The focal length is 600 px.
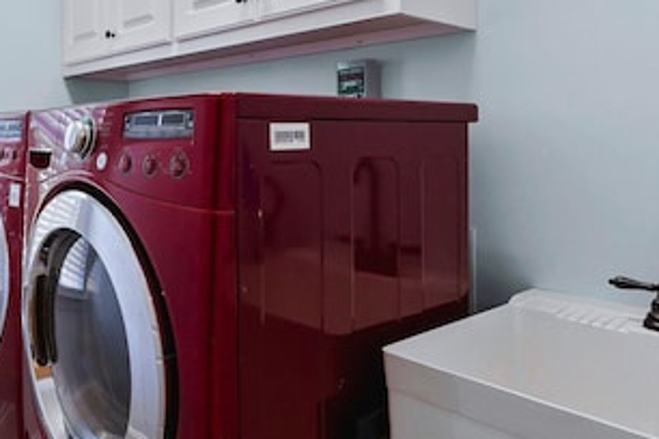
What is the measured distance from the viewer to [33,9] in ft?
6.88

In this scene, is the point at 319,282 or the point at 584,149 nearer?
the point at 319,282

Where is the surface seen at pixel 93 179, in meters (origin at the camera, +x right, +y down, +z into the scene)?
(-0.44, -0.07, 1.06)

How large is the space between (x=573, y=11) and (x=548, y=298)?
64cm

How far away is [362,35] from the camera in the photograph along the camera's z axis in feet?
5.36

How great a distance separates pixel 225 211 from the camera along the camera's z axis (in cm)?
88

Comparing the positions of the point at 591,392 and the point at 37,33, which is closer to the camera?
the point at 591,392

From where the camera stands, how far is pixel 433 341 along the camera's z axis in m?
1.22

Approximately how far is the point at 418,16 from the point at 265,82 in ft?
2.37

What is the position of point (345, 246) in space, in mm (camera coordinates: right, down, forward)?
(20, 43, 1101)

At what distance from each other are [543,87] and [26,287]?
1255 millimetres

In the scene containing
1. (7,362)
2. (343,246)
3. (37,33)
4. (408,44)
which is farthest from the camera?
(37,33)

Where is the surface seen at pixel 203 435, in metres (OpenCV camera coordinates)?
(-0.19, 0.32, 0.92)

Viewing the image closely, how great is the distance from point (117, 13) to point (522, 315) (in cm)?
153

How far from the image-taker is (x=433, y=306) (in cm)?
137

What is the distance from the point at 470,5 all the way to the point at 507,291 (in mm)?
703

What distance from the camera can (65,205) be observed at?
1127 mm

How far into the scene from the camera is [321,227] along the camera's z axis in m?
1.04

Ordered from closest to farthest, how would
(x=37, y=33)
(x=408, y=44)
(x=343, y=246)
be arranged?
(x=343, y=246), (x=408, y=44), (x=37, y=33)

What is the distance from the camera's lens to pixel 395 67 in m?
1.70

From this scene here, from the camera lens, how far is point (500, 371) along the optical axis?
1.38 meters

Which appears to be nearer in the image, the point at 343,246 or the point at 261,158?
the point at 261,158

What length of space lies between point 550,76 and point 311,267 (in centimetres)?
81
